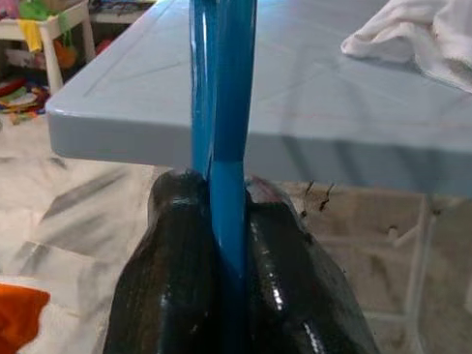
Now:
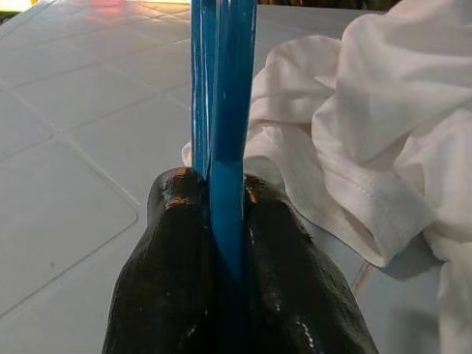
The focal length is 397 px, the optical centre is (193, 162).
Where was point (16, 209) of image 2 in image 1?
hidden
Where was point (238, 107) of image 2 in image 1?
on the gripper
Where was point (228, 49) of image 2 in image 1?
on the gripper
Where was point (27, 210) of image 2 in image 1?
hidden
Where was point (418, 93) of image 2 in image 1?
out of view
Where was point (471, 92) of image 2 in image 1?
out of view
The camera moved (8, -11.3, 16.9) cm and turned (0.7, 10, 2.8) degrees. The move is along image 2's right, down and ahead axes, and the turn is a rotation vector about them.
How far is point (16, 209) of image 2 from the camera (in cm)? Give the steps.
In image 1: hidden, so can't triangulate
Depth ≈ 23.2 cm
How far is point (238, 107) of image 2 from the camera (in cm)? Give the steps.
In image 1: it moves with the camera, so can't triangulate
Depth ≈ 7.1 cm
